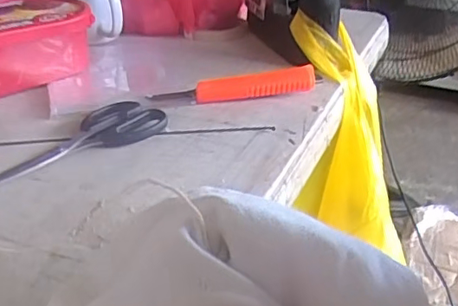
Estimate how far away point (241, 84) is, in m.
0.525
